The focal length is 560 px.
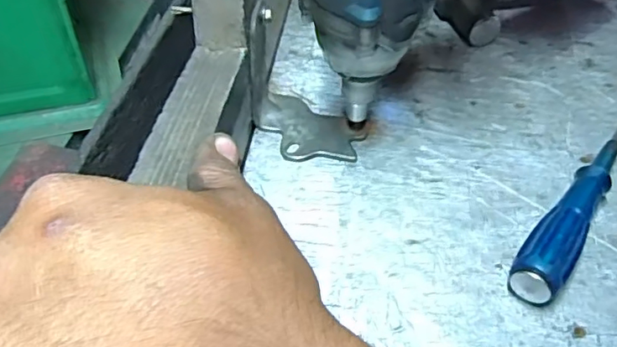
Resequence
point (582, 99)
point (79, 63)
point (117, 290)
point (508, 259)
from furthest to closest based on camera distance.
point (79, 63)
point (582, 99)
point (508, 259)
point (117, 290)

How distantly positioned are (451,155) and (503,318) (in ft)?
0.397

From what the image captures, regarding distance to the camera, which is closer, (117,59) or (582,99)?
(582,99)

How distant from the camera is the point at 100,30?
58.3 cm

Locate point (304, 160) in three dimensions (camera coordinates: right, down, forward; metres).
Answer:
(-0.002, -0.008, 0.354)

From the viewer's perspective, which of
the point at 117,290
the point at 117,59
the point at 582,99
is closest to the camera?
the point at 117,290

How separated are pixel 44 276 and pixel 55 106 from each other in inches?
14.70

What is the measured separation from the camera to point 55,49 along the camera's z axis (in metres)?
0.453

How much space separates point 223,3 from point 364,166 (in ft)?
0.419

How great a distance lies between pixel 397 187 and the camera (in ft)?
1.121

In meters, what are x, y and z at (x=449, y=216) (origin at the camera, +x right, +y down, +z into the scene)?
(0.085, 0.026, 0.327)

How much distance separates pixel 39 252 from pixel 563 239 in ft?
0.808

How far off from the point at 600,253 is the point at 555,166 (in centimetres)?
7.0

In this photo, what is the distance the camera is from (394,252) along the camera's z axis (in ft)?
1.006

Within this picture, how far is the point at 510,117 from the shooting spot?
394 millimetres

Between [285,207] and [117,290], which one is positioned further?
[285,207]

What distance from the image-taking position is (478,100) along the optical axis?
40.5cm

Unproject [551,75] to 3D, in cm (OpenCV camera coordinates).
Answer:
(19.1, -7.8, 43.1)

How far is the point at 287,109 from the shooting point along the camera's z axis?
1.252ft

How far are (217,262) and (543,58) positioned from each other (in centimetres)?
38.1

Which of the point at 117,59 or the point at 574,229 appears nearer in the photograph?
the point at 574,229

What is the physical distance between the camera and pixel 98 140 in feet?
1.094

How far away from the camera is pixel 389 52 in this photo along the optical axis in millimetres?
293
